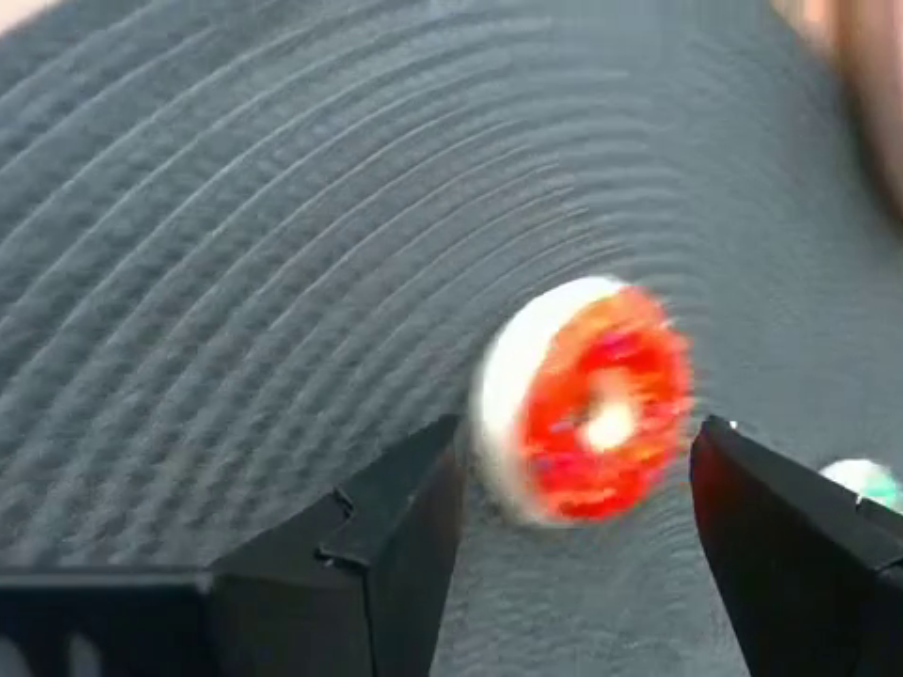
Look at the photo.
up/down move to align with the cream donut at pixel column 580, row 378 (tool frame): Up by 1 centimetre
